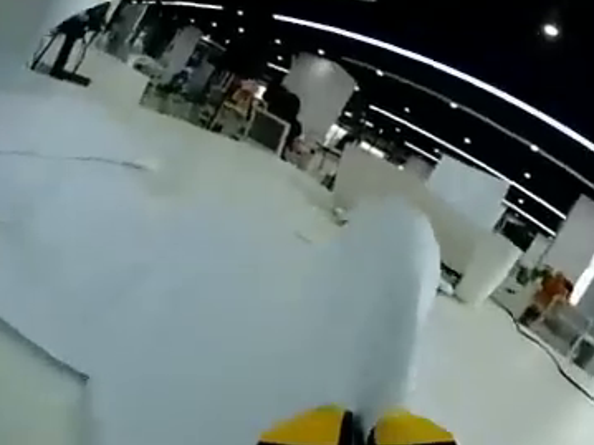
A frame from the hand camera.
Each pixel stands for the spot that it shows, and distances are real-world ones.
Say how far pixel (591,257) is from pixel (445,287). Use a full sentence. The estimated distance from pixel (445,287) to pixel (591,257) is 5.532 metres.
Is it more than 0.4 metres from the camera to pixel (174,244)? No
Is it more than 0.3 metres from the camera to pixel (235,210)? Yes
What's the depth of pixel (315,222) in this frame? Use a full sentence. The estimated depth of pixel (315,222) from the camera is 0.552 metres.
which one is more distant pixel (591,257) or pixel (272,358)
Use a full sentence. Ranking pixel (591,257) and pixel (272,358) by depth, the farther comes out as pixel (591,257).
